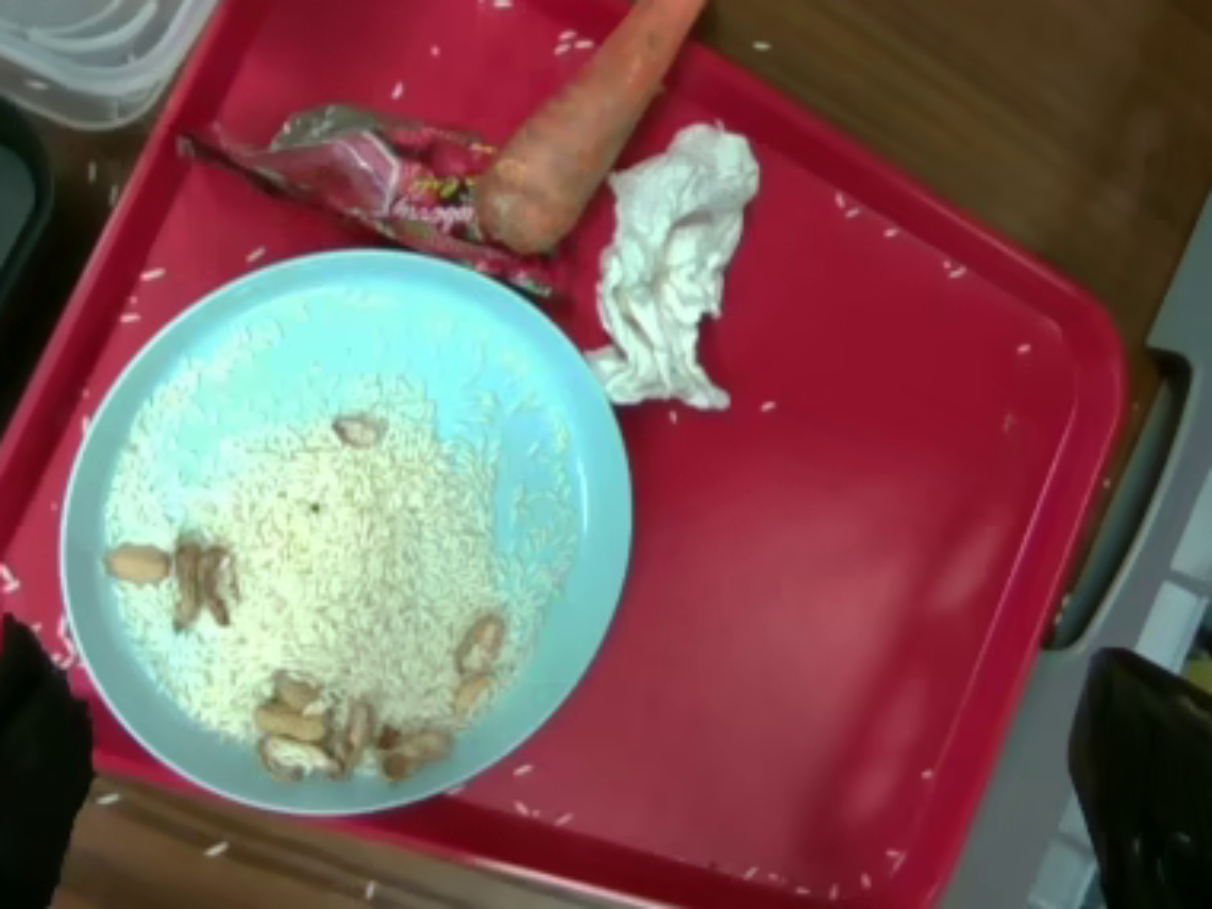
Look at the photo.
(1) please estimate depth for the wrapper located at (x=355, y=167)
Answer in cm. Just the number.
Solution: 34.1
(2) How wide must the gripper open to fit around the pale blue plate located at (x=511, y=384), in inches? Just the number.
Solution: 7.2
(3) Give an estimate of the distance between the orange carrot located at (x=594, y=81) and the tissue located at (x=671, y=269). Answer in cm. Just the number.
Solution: 6.9
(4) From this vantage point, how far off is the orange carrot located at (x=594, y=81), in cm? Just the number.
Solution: 34.4
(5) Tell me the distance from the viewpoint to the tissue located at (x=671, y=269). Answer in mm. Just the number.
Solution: 361
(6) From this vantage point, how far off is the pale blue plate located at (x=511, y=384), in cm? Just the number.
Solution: 36.1
